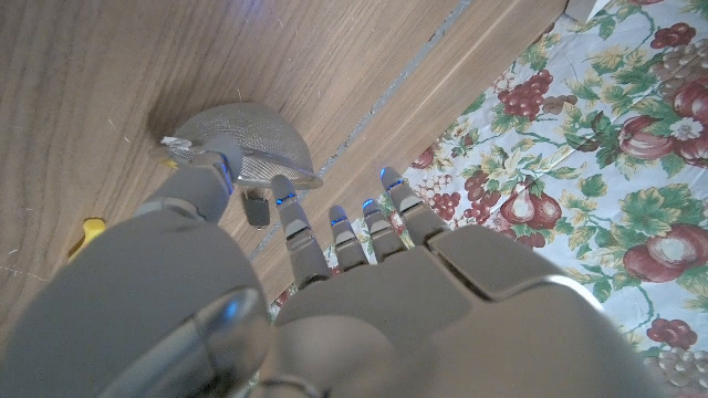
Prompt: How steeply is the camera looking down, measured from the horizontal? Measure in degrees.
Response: 23 deg

